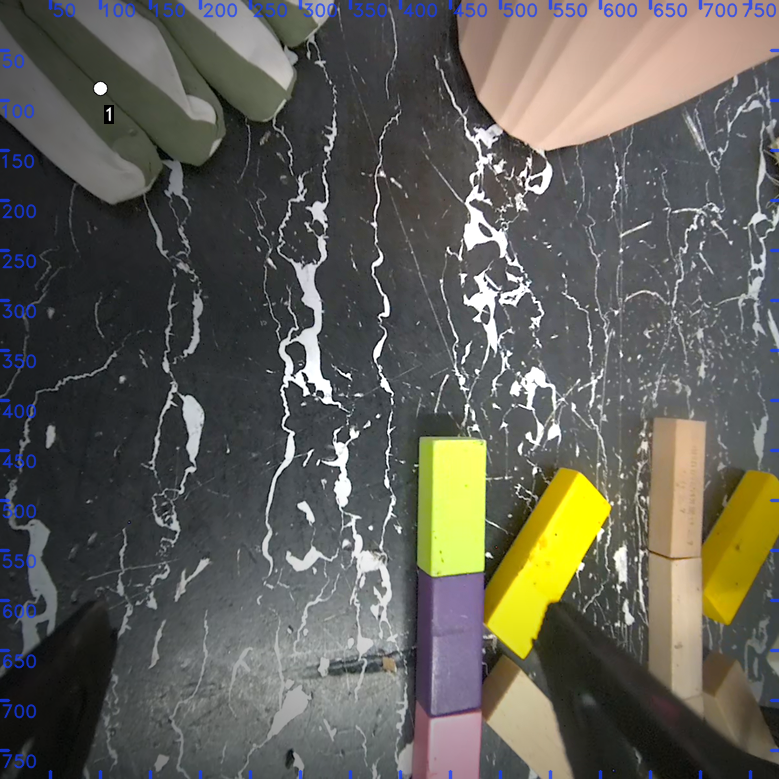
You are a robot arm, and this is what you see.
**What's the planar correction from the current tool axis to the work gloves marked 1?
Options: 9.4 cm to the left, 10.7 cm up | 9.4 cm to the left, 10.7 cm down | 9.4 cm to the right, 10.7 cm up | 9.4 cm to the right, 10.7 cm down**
9.4 cm to the left, 10.7 cm up

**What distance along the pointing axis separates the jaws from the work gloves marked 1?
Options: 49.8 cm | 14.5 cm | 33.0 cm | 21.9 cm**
14.5 cm

